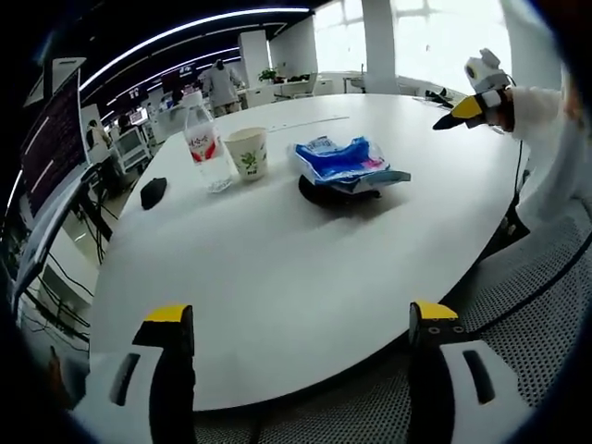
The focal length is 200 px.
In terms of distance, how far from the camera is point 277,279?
18.9cm

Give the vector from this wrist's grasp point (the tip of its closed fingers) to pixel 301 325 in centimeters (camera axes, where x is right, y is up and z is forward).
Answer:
(0.2, -4.1, 2.9)

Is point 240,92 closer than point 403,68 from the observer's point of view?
No

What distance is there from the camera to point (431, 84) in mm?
1629

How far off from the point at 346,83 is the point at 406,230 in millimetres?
3474

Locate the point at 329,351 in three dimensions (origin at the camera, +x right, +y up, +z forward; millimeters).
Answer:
(23, -107, 134)

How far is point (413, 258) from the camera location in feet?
0.61

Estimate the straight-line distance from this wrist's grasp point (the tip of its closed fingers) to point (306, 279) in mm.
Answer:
63

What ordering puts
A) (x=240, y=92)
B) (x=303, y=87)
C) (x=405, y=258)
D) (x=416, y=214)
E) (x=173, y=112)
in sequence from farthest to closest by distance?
1. (x=303, y=87)
2. (x=240, y=92)
3. (x=173, y=112)
4. (x=416, y=214)
5. (x=405, y=258)

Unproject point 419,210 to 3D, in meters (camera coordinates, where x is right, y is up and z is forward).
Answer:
(0.166, 0.015, 0.240)

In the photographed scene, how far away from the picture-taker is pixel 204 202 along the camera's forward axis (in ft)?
0.99

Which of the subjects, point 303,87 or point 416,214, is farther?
point 303,87

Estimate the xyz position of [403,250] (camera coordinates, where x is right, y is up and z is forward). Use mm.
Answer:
(115, -33, 198)

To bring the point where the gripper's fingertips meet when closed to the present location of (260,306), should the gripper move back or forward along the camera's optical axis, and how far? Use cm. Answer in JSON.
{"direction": "forward", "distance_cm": 4.5}

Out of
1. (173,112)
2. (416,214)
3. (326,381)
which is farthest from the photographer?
(173,112)

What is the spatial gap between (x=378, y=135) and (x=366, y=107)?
39.8cm

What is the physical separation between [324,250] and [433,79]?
2.88 meters

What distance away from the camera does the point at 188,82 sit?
214.8 centimetres

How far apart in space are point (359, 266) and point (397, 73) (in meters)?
3.20

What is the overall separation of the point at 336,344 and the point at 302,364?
3.3cm

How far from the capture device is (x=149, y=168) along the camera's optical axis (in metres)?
0.50

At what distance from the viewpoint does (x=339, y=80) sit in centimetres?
302.0

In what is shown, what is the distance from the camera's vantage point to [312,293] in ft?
0.58

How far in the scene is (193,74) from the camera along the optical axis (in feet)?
6.93

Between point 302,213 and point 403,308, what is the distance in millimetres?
169

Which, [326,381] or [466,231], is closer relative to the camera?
[326,381]

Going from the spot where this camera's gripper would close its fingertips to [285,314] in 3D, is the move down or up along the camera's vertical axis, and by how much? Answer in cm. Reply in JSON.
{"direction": "down", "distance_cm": 3.4}
